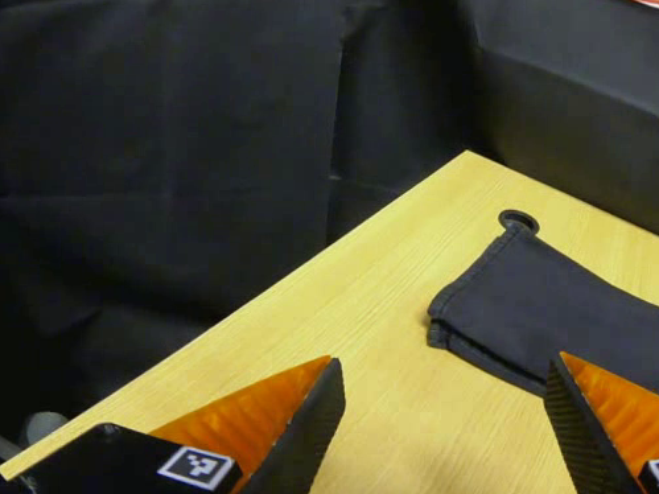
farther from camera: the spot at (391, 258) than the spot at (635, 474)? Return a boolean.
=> True
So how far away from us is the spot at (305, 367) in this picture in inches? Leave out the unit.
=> 5.8
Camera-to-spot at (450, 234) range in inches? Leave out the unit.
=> 18.0
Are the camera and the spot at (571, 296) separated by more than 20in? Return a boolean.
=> False
